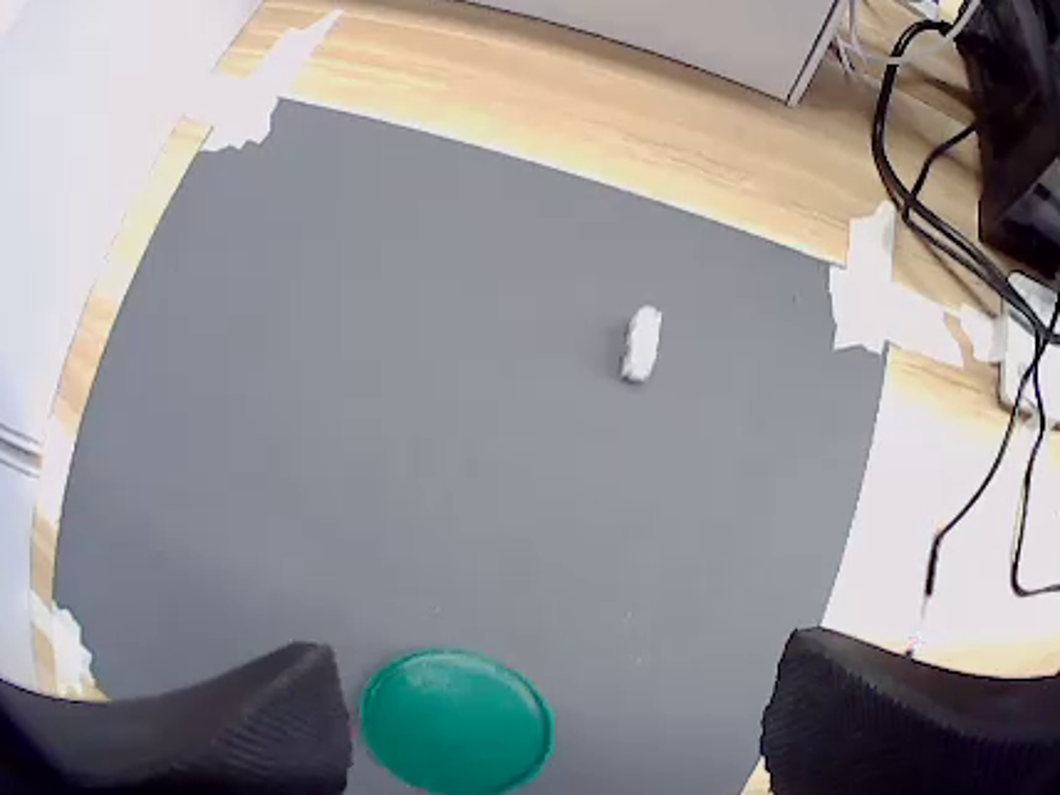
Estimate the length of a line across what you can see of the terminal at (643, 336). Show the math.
True size ~ 3.4 cm
Edge pixels: (635, 383), (649, 305)
Size in pixels = sqrt((649 - 635)**2 + (383 - 305)**2) = 79 px
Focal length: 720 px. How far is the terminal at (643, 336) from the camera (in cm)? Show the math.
Depth = focal length * true size / size in pixels = 720 * 3.4 / 79 = 31.0 cm
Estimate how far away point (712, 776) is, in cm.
23.3
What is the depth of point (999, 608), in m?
0.259
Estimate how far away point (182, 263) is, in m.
0.324
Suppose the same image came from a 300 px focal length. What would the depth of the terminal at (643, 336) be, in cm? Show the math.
Depth = focal length * true size / size in pixels = 300 * 3.4 / 79 = 12.9 cm
